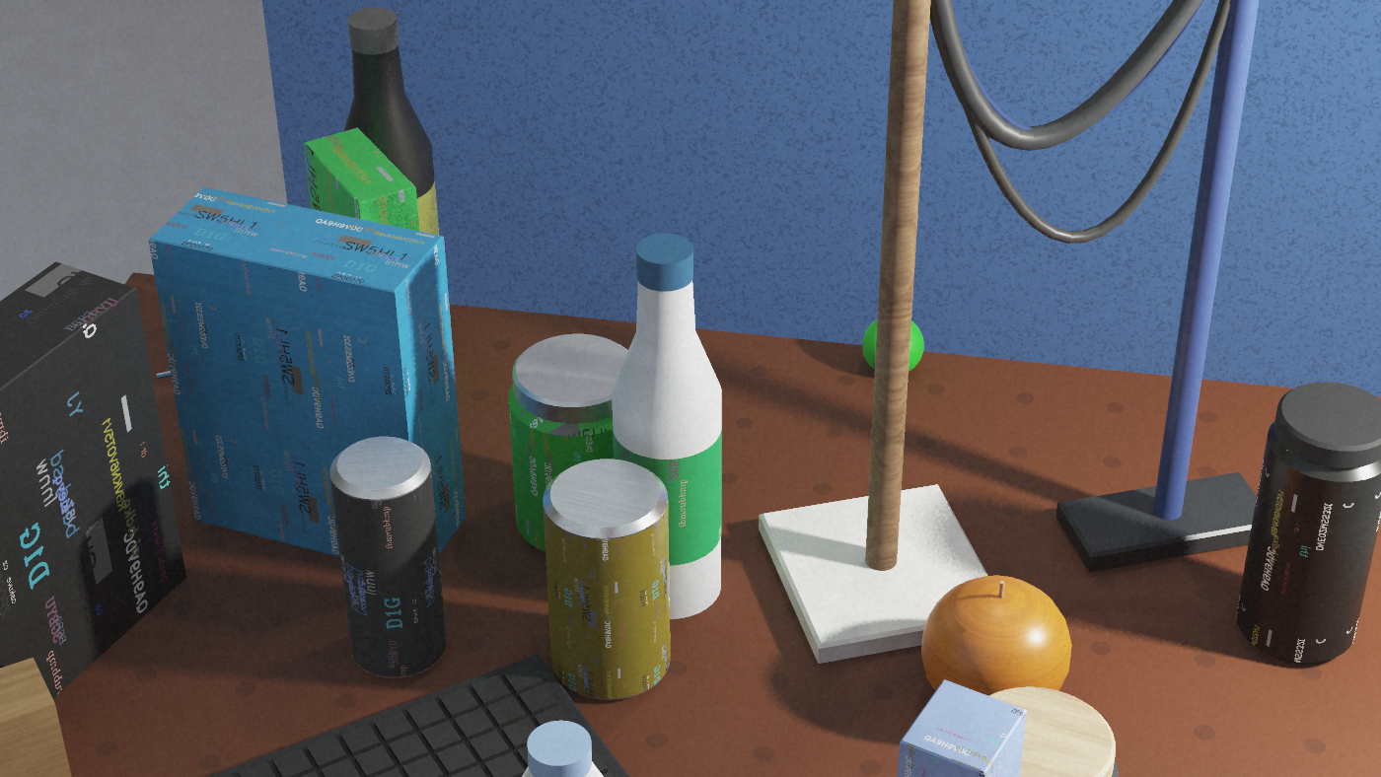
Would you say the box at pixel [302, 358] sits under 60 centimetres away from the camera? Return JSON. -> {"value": false}
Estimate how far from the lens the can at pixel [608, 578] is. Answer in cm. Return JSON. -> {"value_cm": 123}
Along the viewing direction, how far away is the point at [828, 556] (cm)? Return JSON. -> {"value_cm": 136}
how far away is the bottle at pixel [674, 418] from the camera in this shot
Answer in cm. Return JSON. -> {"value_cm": 125}
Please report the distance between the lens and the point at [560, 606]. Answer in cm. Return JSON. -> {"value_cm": 125}
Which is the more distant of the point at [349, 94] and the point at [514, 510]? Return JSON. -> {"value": "point at [349, 94]"}
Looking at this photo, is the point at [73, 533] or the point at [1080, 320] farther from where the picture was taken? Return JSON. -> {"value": "point at [1080, 320]"}
